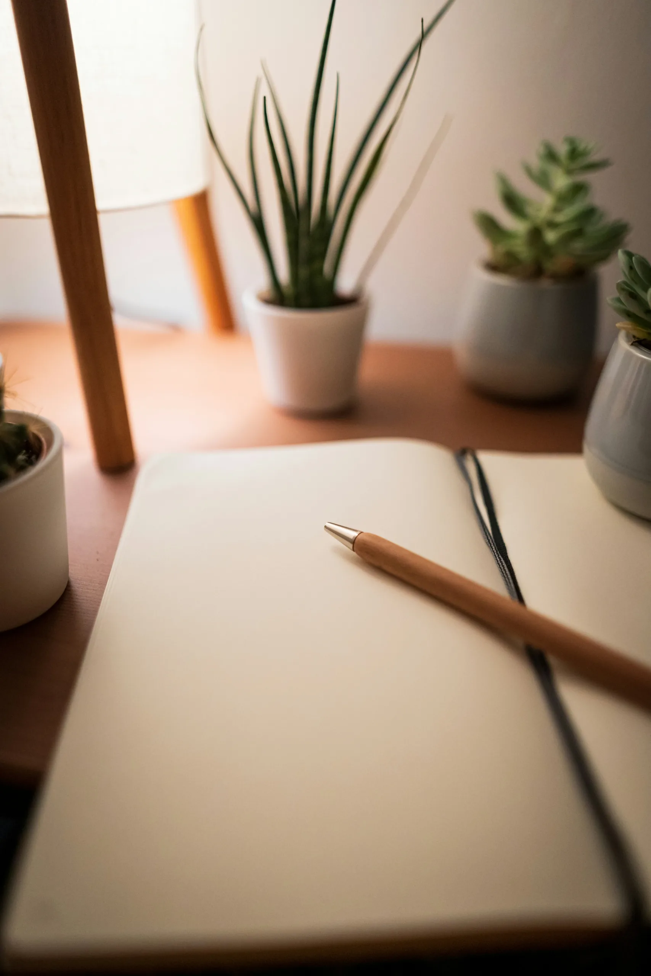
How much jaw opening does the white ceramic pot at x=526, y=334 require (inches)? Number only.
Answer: 3.3
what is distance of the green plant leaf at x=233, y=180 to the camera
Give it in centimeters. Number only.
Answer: 43.8
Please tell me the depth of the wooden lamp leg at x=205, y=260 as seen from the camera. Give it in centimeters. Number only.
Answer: 58.5
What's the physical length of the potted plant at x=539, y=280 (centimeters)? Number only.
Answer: 15.7
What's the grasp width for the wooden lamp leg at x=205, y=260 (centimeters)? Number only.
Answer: 2.0
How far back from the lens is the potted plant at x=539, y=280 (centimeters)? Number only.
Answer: 48.4
